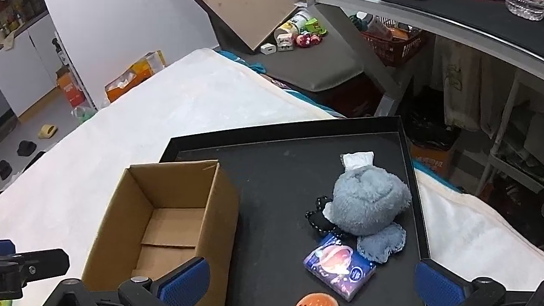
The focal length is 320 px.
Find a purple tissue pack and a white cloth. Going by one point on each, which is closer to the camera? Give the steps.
Purple tissue pack: at (335, 262), depth ~ 35.5 cm
White cloth: at (56, 204), depth ~ 52.1 cm
Compare the depths: 35.5 < 52.1
Answer: purple tissue pack
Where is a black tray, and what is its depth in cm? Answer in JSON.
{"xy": [280, 168], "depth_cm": 48.9}
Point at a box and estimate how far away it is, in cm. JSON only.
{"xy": [168, 214], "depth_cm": 44.7}
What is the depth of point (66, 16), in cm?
106.5
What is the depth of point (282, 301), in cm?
35.3
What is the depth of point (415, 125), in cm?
77.7
